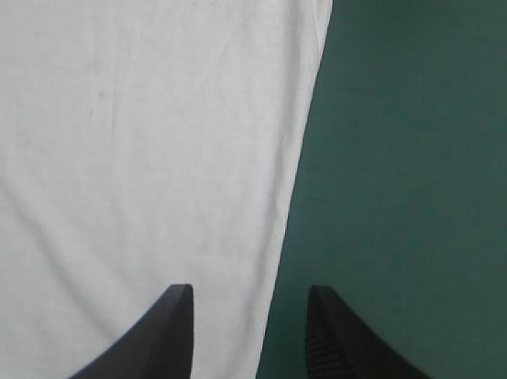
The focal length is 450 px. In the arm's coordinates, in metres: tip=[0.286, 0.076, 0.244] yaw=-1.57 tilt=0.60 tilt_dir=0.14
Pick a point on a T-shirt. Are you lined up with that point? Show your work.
T-shirt: pixel (117, 137)
Going straight down, the gripper lands at: (269, 310)
Gap right in the picture ≈ -0.105 m
Gap up in the picture ≈ 0.113 m
Picture right, in the arm's axes = (cos(yaw), sin(yaw)) = (cos(-1.57), sin(-1.57)) = (0.001, -1.000)
Picture up, in the arm's axes = (-sin(yaw), cos(yaw)) = (1.000, 0.001)
Move = gap right × picture right + gap up × picture up = -0.105 × (0.001, -1.000) + 0.113 × (1.000, 0.001) = (0.113, 0.105) m
Goal = tip + move = (0.286, 0.076) + (0.113, 0.105) = (0.399, 0.181) m
Length of the move = √(0.113² + 0.105²) = 0.154 m
Lined up (within 0.02 m)? 0.154 ≥ 0.02, so no
